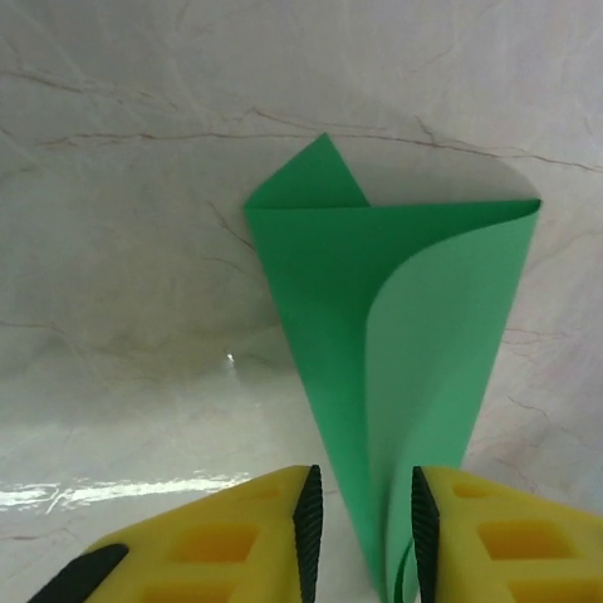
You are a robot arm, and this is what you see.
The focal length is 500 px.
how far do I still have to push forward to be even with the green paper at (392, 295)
Something like 0.033 meters.
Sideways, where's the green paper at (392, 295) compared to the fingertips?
It's 0.006 meters right.
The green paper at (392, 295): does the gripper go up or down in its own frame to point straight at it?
You'd move up.
